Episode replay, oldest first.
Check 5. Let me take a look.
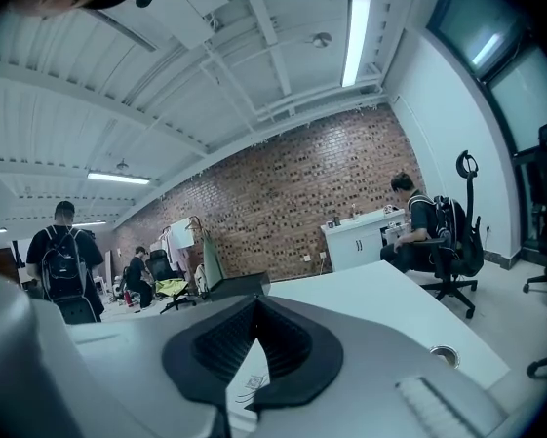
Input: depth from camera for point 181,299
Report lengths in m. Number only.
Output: 2.17
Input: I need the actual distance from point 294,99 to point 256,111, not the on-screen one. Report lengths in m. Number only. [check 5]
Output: 0.57
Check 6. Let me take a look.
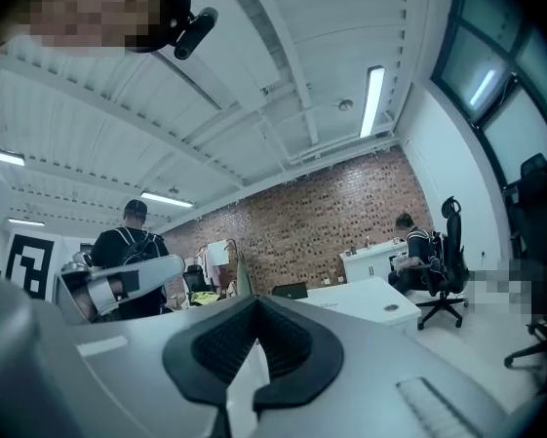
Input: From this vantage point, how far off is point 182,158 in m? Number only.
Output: 2.09
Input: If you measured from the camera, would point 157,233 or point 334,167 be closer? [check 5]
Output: point 334,167
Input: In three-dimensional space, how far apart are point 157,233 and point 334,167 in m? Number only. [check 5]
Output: 3.99
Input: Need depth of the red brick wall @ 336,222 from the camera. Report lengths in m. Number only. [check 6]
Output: 2.49
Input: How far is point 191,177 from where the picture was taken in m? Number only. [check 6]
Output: 2.65
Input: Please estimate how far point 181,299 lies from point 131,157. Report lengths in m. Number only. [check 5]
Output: 2.76
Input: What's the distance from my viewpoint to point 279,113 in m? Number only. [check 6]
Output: 1.81
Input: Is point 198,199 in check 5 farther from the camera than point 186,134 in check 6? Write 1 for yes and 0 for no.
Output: 1
